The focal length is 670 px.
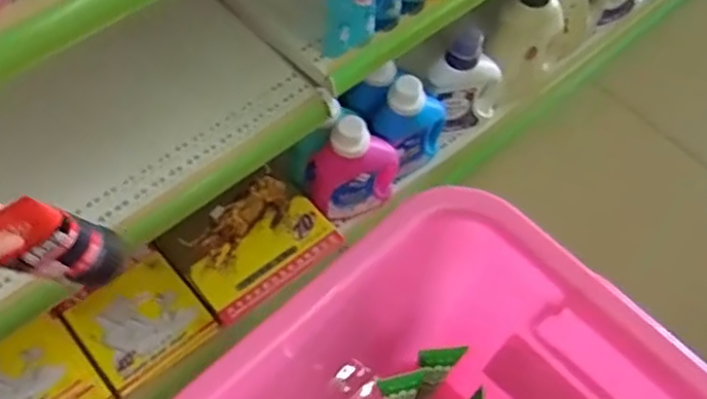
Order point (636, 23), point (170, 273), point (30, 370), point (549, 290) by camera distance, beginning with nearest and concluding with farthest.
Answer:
point (549, 290) < point (30, 370) < point (170, 273) < point (636, 23)

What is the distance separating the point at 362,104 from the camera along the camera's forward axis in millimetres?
1106

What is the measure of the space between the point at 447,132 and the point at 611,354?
793 mm

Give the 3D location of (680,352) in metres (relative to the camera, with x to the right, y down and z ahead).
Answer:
(0.216, 0.101, 0.443)

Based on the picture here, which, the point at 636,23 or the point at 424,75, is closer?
the point at 424,75

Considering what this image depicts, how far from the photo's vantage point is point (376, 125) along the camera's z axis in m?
1.113

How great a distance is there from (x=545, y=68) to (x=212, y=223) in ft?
2.293

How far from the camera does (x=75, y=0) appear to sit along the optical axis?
1.652 feet

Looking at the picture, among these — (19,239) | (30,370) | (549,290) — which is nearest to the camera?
(19,239)

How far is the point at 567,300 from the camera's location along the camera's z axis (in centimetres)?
49.4

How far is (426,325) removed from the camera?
658mm

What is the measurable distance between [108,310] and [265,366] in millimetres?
657

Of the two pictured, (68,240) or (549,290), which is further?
(549,290)

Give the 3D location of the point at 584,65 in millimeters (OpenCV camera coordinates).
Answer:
(484, -281, 1409)

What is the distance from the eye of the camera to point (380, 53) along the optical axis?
882mm

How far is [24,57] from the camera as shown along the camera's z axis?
496 mm

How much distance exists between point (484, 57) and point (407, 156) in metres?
0.220

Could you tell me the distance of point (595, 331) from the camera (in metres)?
0.492

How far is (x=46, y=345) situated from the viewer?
0.977 m

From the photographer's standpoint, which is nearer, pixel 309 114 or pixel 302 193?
pixel 309 114

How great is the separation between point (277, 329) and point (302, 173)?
68.5 cm

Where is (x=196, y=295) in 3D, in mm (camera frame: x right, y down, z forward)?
(-246, 151, 1053)

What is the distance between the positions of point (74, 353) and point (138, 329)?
0.094 metres
